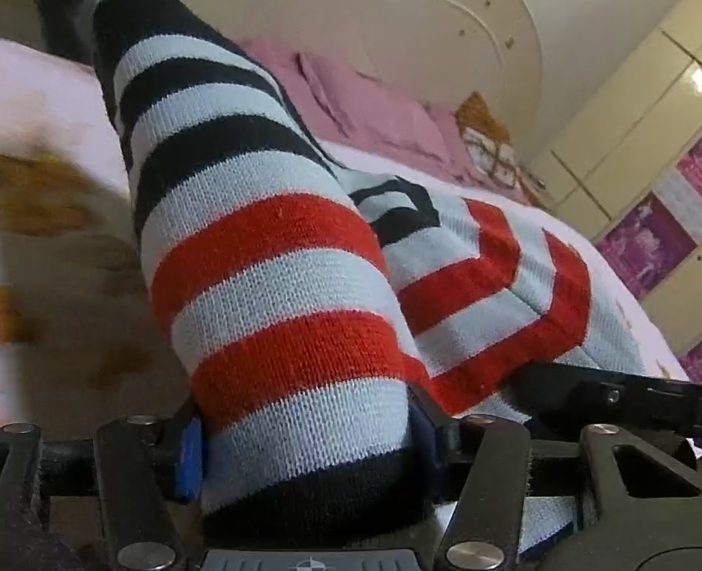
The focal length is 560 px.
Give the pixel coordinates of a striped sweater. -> (267, 221)
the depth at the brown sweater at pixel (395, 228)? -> Not in view
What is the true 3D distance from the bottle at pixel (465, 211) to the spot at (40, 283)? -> Can't see any bottle
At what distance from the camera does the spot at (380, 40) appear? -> 183.7 cm
